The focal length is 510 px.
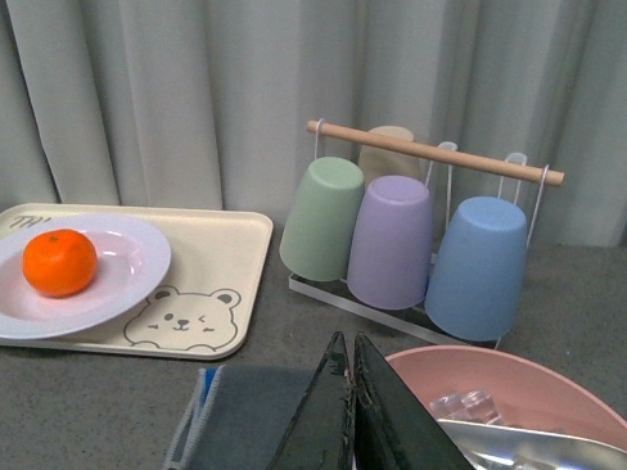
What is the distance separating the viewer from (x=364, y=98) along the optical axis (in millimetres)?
633

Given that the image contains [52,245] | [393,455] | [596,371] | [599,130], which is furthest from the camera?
[599,130]

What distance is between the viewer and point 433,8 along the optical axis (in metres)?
0.547

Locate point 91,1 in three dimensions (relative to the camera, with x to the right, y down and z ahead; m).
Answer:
(-0.257, -0.271, 0.577)

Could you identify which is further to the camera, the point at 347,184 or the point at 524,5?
the point at 524,5

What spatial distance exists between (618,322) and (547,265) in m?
0.111

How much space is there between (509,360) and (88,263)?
1.418 ft

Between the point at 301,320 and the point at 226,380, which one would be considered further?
the point at 301,320

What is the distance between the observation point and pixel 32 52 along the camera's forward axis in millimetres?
567

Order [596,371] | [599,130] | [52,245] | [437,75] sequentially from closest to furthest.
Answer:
[596,371]
[52,245]
[437,75]
[599,130]

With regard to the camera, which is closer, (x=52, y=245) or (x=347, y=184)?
(x=347, y=184)

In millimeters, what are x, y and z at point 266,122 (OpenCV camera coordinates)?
(-58, -139, 631)

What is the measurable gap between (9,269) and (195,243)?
0.216 metres

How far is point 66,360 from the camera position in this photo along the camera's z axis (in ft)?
1.584

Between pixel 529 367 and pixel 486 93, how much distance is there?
0.391 meters

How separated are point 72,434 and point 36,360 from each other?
0.109m

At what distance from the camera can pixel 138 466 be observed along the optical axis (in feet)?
1.270

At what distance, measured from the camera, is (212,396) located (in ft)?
1.383

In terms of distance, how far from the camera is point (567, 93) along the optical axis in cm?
62.3

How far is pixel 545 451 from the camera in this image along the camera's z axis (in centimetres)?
30.2

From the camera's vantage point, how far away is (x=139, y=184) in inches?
27.55

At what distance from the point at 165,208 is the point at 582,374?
0.537 m

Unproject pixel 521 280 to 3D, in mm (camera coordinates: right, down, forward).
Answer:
(170, 37, 425)
